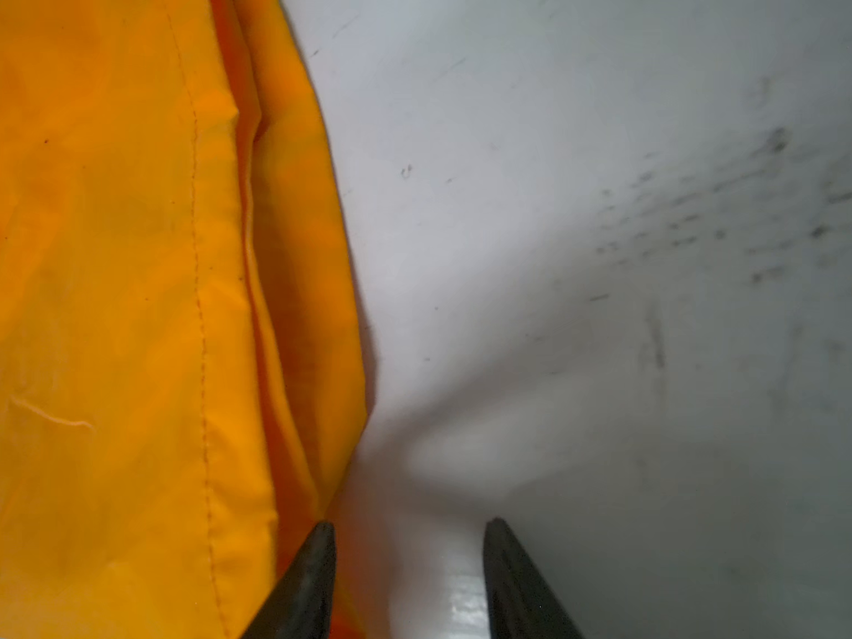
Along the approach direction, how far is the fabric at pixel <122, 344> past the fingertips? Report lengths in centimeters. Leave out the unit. 6.2
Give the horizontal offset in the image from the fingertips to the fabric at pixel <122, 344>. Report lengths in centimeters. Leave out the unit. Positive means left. 10.7
